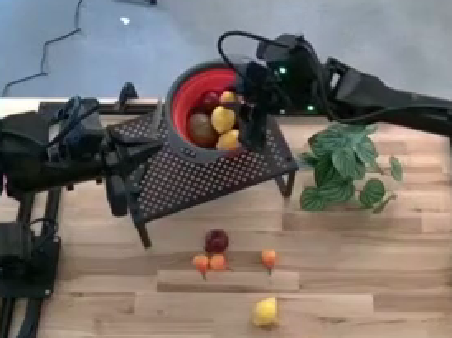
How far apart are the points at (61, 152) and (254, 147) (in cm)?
31.2
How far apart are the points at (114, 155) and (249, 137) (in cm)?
23.1
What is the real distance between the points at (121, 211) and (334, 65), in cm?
38.5
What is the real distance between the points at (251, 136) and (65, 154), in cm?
29.7
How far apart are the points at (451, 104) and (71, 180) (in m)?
0.531
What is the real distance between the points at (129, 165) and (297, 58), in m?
0.287
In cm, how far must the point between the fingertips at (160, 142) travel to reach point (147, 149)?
2.7
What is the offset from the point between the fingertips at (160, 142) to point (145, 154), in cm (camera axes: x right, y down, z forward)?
-2.0, 1.8, -1.2
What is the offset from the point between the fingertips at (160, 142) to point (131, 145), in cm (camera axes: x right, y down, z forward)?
-4.1, 0.6, -1.4
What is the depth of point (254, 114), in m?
0.882
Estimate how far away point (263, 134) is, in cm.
88.5
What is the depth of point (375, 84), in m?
0.766
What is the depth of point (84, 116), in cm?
68.2
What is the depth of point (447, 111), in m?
0.717
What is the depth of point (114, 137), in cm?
73.9
